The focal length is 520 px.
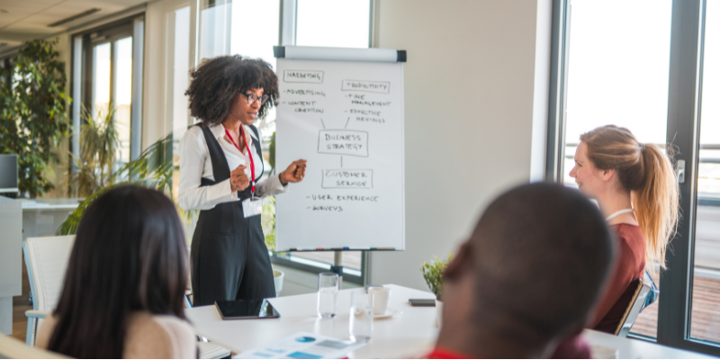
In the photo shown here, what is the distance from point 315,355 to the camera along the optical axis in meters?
1.27

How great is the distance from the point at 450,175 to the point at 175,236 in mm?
2419

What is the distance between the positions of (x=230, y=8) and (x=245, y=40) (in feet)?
0.92

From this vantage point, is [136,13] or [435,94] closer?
[435,94]

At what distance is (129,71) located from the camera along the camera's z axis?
442 centimetres

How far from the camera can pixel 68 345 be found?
2.98 ft

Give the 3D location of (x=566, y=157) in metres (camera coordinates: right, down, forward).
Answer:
(1.18, -0.13, 2.96)

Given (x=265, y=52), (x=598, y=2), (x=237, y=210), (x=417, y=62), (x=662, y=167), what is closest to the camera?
(x=662, y=167)

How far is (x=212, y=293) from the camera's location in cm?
222

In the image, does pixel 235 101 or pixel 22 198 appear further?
pixel 22 198

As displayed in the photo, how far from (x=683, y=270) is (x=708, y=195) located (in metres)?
0.37

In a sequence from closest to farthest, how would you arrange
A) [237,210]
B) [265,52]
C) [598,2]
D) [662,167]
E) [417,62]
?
1. [662,167]
2. [237,210]
3. [598,2]
4. [417,62]
5. [265,52]

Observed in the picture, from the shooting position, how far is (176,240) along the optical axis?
96cm

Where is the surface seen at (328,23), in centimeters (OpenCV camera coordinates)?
(-24, -119, 395)

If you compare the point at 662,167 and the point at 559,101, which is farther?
the point at 559,101

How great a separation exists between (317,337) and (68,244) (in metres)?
1.40

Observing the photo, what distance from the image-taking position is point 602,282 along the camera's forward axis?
19.9 inches

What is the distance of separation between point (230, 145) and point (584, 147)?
1.49m

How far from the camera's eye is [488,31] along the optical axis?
3.00 m

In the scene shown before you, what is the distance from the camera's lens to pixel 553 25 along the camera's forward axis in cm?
292

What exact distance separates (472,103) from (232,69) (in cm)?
142

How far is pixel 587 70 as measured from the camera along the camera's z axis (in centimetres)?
287

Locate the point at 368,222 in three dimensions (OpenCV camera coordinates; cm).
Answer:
(5, 25, 298)
